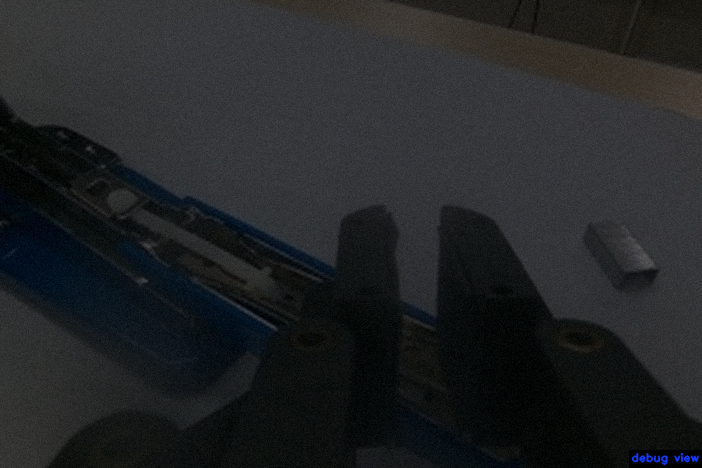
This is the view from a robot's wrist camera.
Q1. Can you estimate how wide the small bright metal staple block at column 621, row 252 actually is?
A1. 0.015m

